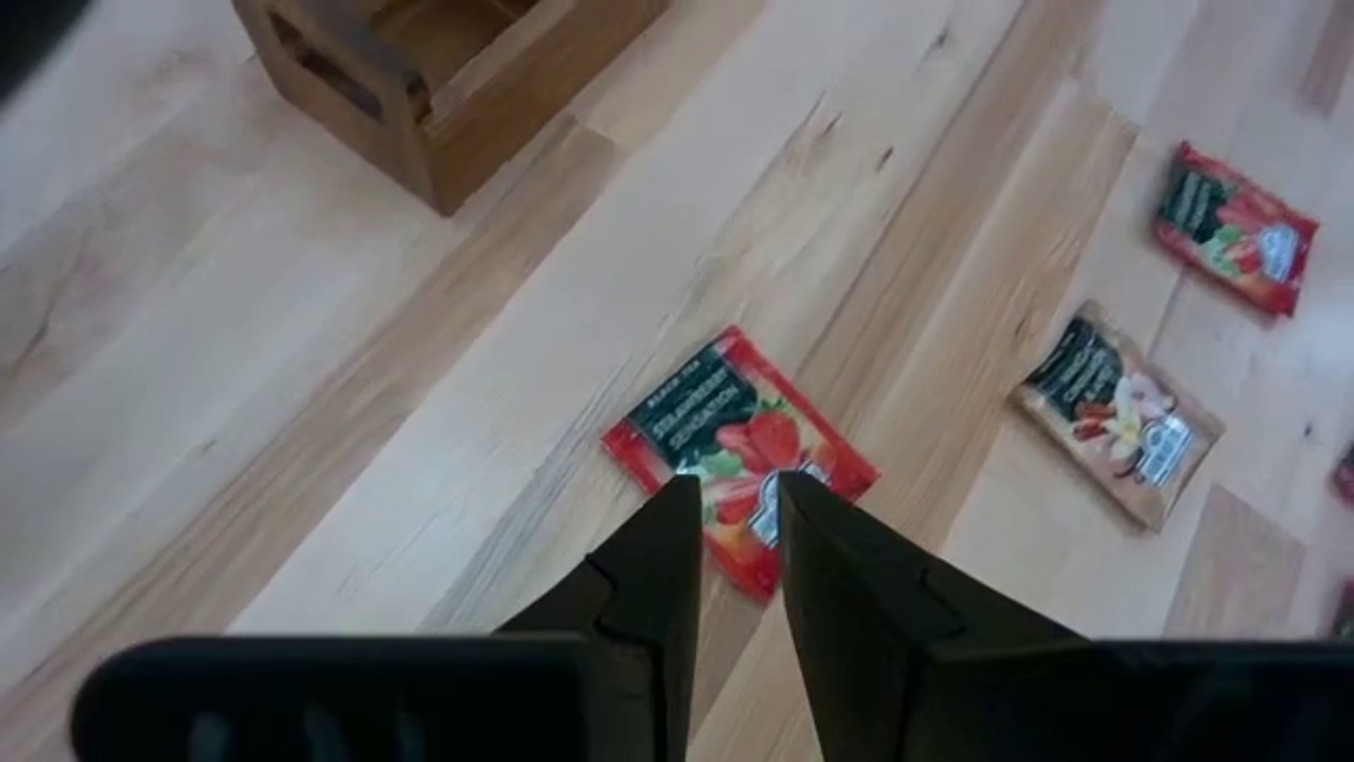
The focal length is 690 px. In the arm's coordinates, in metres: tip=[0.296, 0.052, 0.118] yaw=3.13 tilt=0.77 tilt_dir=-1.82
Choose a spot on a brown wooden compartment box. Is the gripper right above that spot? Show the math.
Brown wooden compartment box: pixel (487, 66)
Where the gripper would land: (628, 590)
Offset right in the image ≈ -0.057 m
Offset up in the image ≈ 0.146 m
Image right, in the arm's axes = (cos(yaw), sin(yaw)) = (cos(3.13), sin(3.13)) = (-1.000, 0.012)
Image up, in the arm's axes = (-sin(yaw), cos(yaw)) = (-0.012, -1.000)
Move = offset right × image right + offset up × image up = -0.057 × (-1.000, 0.012) + 0.146 × (-0.012, -1.000) = (0.055, -0.147) m
Target = tip + move = (0.296, 0.052) + (0.055, -0.147) = (0.351, -0.095) m
Length of the move = √(0.055² + (-0.147)²) = 0.157 m
Lined up (within 0.02 m)? 0.157 ≥ 0.02, so no
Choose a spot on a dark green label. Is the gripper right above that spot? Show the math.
Dark green label: pixel (1080, 373)
Where the gripper would land: (628, 590)
Offset right in the image ≈ 0.175 m
Offset up in the image ≈ 0.085 m
Image right, in the arm's axes = (cos(yaw), sin(yaw)) = (cos(3.13), sin(3.13)) = (-1.000, 0.012)
Image up, in the arm's axes = (-sin(yaw), cos(yaw)) = (-0.012, -1.000)
Move = offset right × image right + offset up × image up = 0.175 × (-1.000, 0.012) + 0.085 × (-0.012, -1.000) = (-0.176, -0.083) m
Target = tip + move = (0.296, 0.052) + (-0.176, -0.083) = (0.120, -0.031) m
Length of the move = √((-0.176)² + (-0.083)²) = 0.195 m
Lined up (within 0.02 m)? 0.195 ≥ 0.02, so no
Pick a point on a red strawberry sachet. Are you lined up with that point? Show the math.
Red strawberry sachet: pixel (1230, 225)
Where the gripper would land: (628, 590)
Offset right in the image ≈ 0.268 m
Offset up in the image ≈ 0.163 m
Image right, in the arm's axes = (cos(yaw), sin(yaw)) = (cos(3.13), sin(3.13)) = (-1.000, 0.012)
Image up, in the arm's axes = (-sin(yaw), cos(yaw)) = (-0.012, -1.000)
Move = offset right × image right + offset up × image up = 0.268 × (-1.000, 0.012) + 0.163 × (-0.012, -1.000) = (-0.270, -0.160) m
Target = tip + move = (0.296, 0.052) + (-0.270, -0.160) = (0.026, -0.108) m
Length of the move = √((-0.270)² + (-0.160)²) = 0.314 m
Lined up (within 0.02 m)? 0.314 ≥ 0.02, so no
